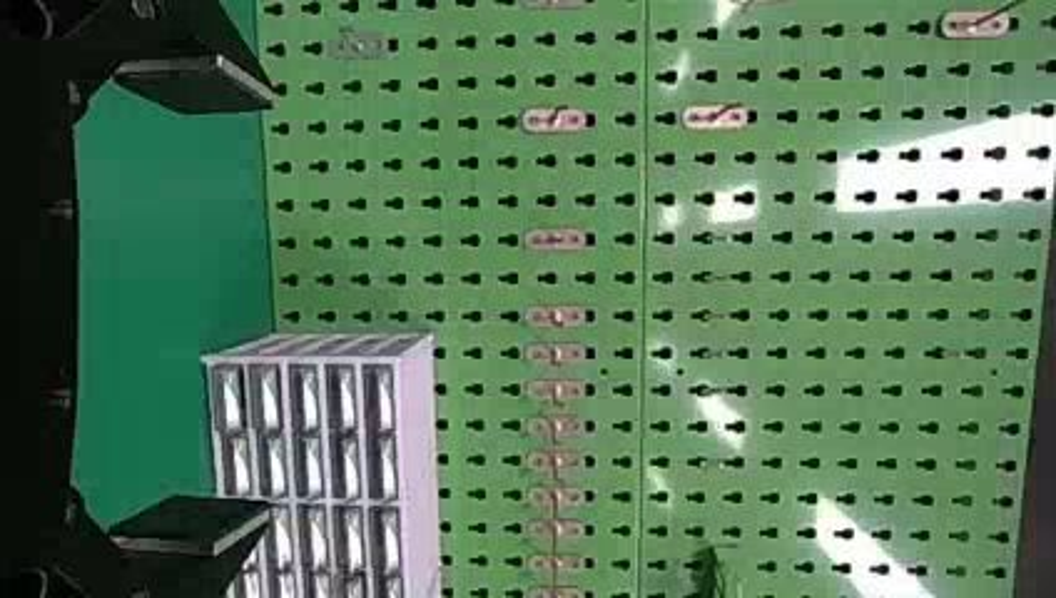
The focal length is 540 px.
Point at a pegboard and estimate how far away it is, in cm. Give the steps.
Position in the image: (800, 280)
Edges: (277, 299), (1039, 299)
Size in the image = 1039 − 277 = 762 px
True size ≈ 98.6 cm
Distance = focal length × true size ÷ size in the image = 540 × 98.6 ÷ 762 = 69.9 cm
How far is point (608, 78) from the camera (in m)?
0.670
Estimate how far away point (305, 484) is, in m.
0.601
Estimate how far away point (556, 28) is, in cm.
66.7
